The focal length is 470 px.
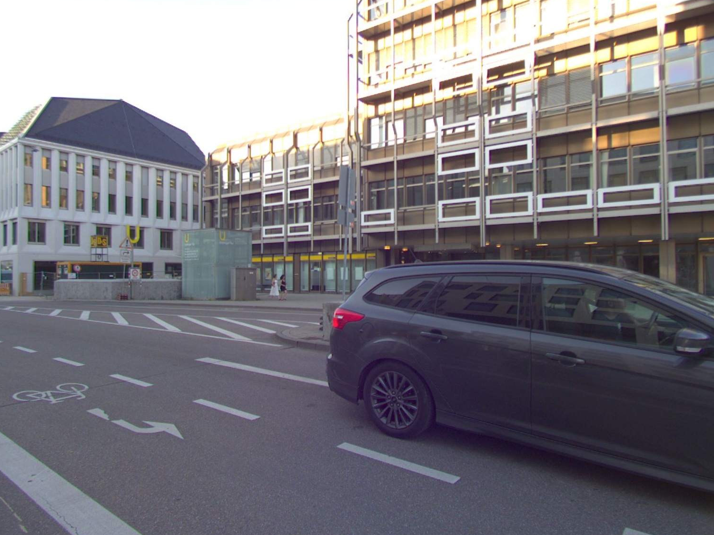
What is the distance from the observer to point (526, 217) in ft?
78.6

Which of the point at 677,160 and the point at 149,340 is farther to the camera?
the point at 677,160

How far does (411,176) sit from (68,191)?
106 feet

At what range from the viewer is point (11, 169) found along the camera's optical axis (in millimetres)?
39368

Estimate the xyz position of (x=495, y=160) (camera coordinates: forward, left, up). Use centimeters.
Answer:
(2577, -724, 549)

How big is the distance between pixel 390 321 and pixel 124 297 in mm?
24441

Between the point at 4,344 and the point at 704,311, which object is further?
the point at 4,344

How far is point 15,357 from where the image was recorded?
7.50 metres

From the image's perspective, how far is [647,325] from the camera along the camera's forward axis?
4201 millimetres

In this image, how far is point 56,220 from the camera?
132 ft

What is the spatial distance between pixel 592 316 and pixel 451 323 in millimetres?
1359

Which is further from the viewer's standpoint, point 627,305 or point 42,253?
point 42,253

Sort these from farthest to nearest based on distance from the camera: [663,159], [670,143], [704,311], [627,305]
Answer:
[663,159]
[670,143]
[627,305]
[704,311]

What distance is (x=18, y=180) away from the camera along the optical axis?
37698 mm

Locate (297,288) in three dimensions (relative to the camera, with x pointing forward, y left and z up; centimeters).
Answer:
(3650, 464, -162)

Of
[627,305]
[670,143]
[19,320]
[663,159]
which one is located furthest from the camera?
[663,159]

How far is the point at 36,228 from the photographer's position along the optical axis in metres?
39.1

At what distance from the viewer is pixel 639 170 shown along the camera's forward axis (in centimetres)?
2820

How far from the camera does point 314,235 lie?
35103 millimetres

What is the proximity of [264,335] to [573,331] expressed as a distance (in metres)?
7.82

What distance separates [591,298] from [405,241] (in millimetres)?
24214

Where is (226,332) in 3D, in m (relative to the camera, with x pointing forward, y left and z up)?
(10.82, 3.04, -1.47)

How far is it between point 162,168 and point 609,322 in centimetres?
5119
